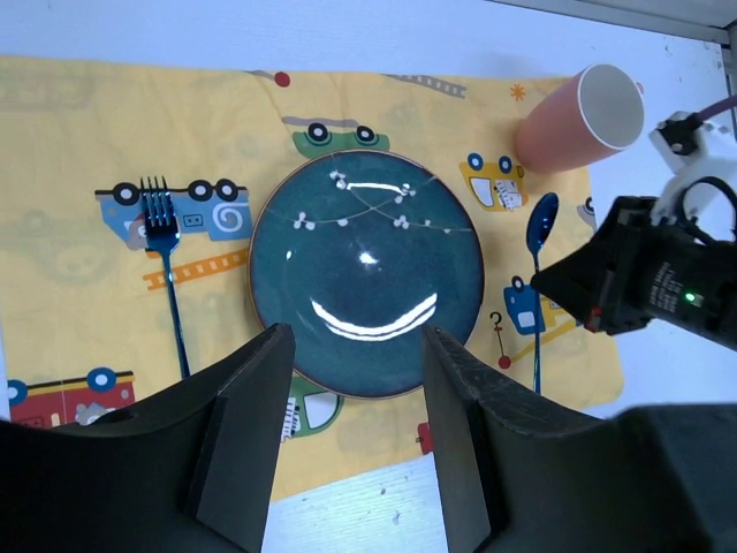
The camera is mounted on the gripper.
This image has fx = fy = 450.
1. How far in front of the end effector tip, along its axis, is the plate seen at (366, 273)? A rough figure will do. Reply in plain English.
179 mm ahead.
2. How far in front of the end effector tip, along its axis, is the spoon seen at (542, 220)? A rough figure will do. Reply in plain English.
208 mm ahead.
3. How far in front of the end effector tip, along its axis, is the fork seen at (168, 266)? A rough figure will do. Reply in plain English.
151 mm ahead.
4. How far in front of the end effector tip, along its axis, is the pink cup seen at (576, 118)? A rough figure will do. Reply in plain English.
277 mm ahead.
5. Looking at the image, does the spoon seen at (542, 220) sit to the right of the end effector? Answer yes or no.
Yes.
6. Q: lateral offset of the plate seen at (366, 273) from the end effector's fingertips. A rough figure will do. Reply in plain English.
Estimate: 2 mm right.
